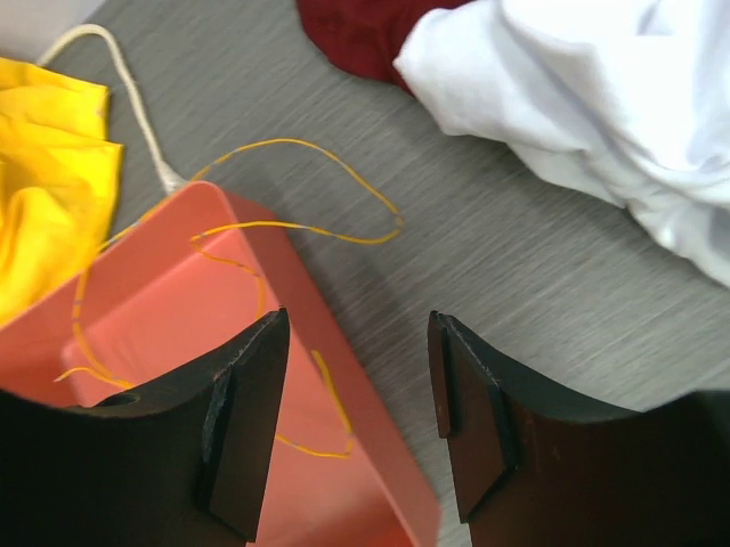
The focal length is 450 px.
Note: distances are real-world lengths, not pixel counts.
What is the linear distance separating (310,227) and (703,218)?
0.598ft

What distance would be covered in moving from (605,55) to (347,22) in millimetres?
138

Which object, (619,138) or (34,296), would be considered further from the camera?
(34,296)

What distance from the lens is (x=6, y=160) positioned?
0.260m

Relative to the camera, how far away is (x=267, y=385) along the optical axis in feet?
0.394

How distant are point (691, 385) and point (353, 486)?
17.4cm

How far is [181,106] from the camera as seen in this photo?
0.928 ft

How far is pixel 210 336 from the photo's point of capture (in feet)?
0.877

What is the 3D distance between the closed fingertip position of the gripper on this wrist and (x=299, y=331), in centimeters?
5.6

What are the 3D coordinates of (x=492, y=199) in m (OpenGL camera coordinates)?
(0.065, 0.038, -0.232)

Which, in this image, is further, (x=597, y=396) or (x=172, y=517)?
(x=597, y=396)

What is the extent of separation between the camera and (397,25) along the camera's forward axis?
0.725 ft

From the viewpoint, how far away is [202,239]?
26.2cm

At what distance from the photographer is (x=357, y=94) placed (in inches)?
9.99

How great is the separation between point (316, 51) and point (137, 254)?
0.154 m

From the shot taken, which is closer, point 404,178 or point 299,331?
point 299,331

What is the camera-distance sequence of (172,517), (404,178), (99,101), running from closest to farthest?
1. (172,517)
2. (404,178)
3. (99,101)

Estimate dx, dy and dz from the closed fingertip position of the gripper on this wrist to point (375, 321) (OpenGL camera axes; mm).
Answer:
(8, -9, -94)

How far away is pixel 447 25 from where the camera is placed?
16.3 centimetres

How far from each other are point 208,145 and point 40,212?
0.109 m

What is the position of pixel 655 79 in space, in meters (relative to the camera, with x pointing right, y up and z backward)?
(0.083, 0.056, -0.128)

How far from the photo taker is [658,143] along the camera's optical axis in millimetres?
131

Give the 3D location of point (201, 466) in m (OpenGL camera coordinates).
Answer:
(-0.028, -0.033, -0.074)

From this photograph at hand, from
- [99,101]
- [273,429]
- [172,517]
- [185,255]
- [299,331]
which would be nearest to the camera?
[172,517]

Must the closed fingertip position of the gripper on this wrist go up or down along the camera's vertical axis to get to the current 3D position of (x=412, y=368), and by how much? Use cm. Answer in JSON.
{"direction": "down", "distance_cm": 3.3}

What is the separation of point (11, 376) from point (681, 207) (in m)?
0.349

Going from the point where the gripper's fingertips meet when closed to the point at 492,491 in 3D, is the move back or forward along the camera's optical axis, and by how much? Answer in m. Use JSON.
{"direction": "back", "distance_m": 0.067}
